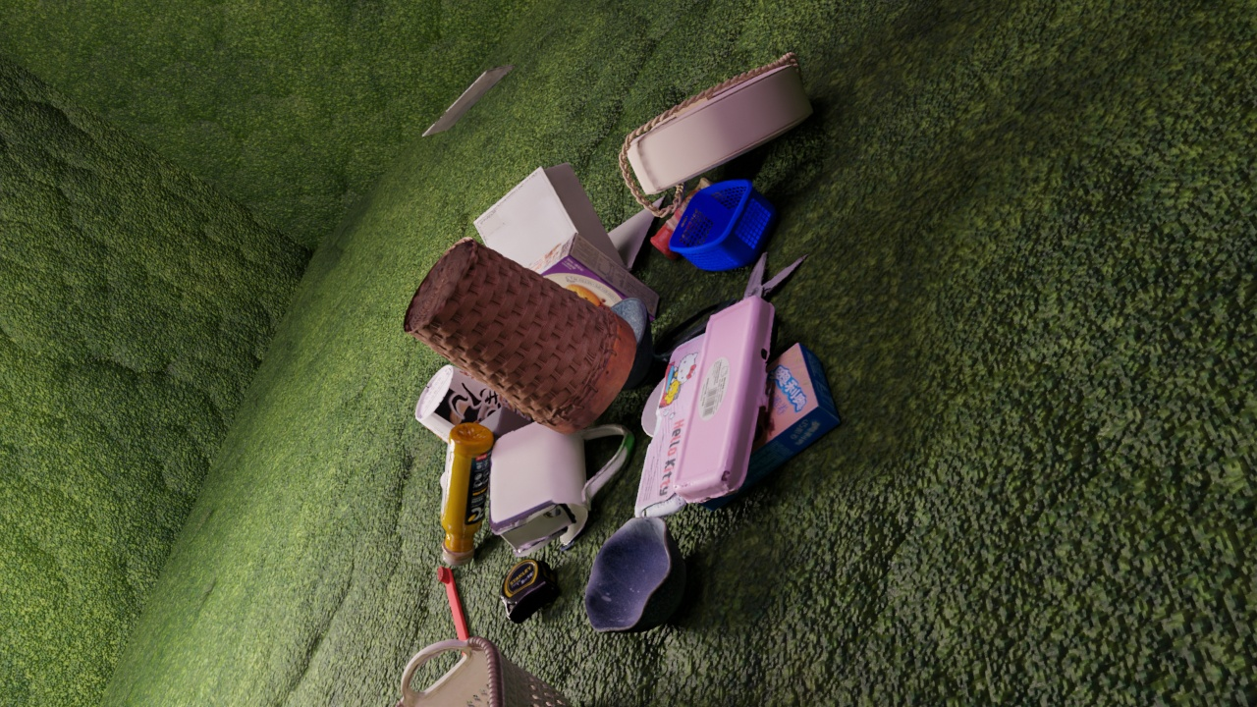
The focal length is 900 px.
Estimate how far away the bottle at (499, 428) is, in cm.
116.8
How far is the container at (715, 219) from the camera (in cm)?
102.9
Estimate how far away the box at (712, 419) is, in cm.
83.5
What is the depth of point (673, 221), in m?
1.111
